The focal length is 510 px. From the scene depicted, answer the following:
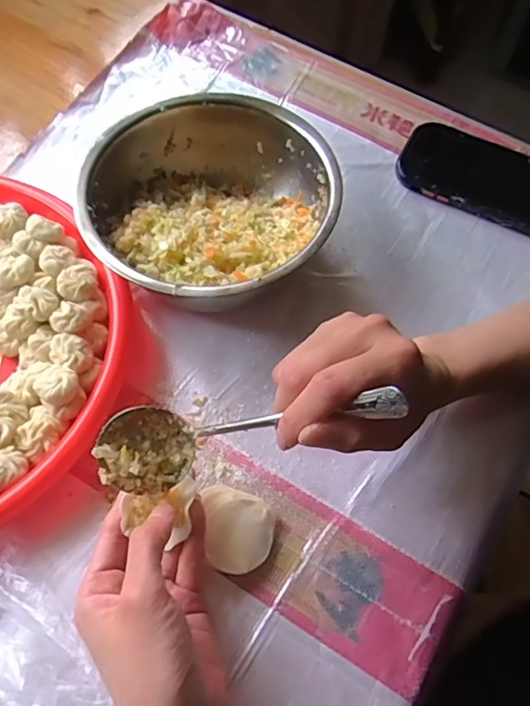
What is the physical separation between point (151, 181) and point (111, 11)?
286 mm

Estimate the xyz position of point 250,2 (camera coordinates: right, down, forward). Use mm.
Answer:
(-28, -757, 1142)

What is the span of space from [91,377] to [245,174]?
0.752 feet

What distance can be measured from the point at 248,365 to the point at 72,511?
0.521 ft

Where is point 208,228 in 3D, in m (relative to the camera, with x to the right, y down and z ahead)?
(-0.043, -0.095, 0.400)

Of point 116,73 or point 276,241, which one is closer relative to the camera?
point 276,241

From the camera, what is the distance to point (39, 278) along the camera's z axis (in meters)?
0.39

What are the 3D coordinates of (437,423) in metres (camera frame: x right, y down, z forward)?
(0.127, 0.051, 0.368)

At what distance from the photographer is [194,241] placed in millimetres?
385

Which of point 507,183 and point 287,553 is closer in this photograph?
point 287,553

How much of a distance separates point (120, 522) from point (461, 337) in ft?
0.81

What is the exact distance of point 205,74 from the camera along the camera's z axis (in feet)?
1.78

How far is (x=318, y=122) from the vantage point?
51.3 centimetres

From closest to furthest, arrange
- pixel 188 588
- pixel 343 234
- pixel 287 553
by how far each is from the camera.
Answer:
pixel 188 588, pixel 287 553, pixel 343 234

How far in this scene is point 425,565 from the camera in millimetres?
326

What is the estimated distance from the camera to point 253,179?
0.47 metres

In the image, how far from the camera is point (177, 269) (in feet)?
1.19

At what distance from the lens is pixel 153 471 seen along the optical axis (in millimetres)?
298

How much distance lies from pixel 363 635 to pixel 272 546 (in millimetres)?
78

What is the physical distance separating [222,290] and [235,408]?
0.299ft

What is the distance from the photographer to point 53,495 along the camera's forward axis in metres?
0.35

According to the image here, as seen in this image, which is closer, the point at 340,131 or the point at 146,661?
the point at 146,661

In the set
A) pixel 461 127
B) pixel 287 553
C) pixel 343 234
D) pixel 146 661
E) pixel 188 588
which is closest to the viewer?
pixel 146 661
